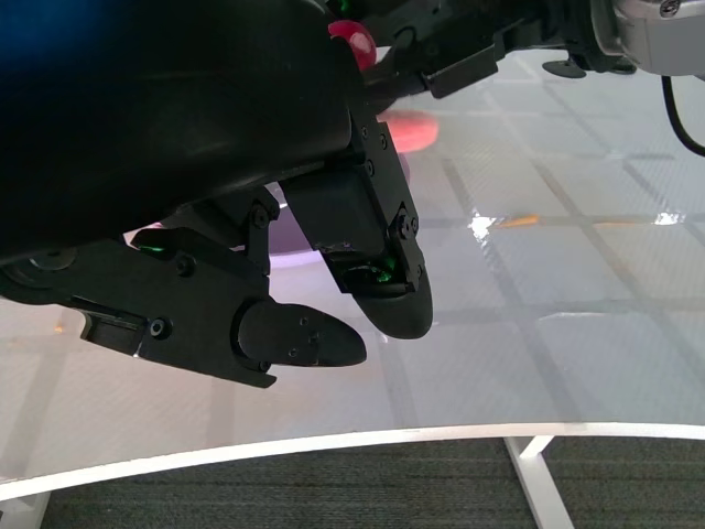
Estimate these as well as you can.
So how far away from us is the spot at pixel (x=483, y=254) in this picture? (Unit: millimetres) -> 311 mm
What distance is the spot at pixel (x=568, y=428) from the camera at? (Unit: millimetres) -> 225 mm
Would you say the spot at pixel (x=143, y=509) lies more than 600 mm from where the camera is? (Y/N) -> Y
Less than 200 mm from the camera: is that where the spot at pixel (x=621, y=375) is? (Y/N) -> N
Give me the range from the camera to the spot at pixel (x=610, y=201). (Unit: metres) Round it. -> 0.37 m
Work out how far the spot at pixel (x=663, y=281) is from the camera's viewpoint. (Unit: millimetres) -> 306 mm
